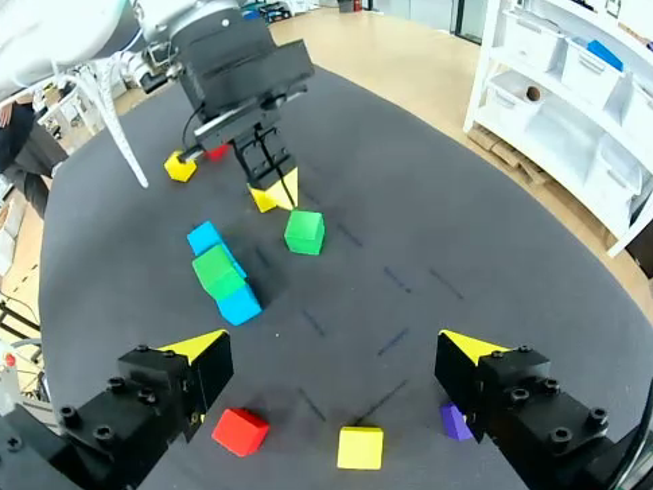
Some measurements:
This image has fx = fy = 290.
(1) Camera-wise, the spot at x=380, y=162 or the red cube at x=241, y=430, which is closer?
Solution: The red cube at x=241, y=430
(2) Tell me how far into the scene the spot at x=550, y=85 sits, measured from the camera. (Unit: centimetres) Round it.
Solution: 81 cm
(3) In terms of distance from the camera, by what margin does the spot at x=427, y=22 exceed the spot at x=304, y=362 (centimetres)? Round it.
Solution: 235 cm
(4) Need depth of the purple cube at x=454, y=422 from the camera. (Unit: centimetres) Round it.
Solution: 16 cm
